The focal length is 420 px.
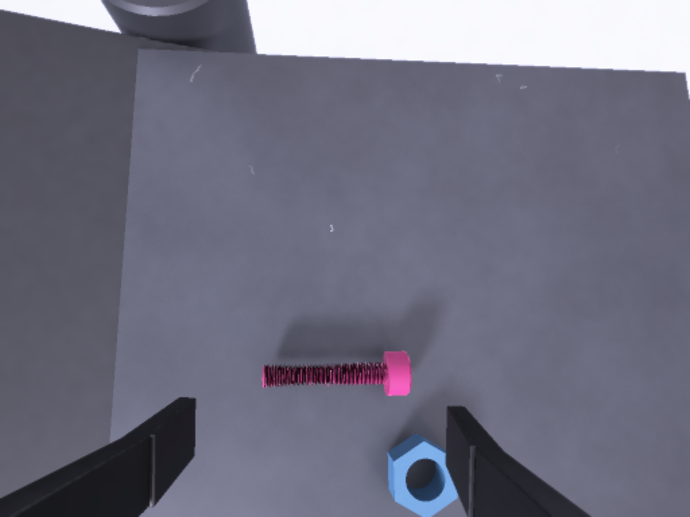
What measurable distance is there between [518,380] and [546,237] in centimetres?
8.7

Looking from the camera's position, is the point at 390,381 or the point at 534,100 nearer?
the point at 390,381

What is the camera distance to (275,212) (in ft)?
0.807

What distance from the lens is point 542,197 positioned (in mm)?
261

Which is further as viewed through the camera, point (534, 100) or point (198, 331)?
point (534, 100)

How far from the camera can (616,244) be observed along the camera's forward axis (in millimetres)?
260

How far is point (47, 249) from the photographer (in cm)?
23.3

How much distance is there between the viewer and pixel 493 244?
0.833 feet

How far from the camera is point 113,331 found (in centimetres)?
22.9

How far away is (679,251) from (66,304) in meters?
0.362

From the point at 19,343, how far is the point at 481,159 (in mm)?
281

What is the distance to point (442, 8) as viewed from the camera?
1.202m

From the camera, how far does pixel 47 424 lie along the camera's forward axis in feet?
0.720

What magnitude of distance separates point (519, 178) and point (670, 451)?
0.180 m

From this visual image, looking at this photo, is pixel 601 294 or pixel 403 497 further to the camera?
pixel 601 294

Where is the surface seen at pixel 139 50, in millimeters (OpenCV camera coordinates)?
(-124, -125, 254)

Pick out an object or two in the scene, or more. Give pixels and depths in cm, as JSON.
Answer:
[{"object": "nut", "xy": [429, 493], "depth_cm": 22.0}, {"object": "bolt", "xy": [383, 372], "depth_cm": 22.1}]

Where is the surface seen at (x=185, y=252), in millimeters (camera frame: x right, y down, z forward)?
(-90, -3, 238)
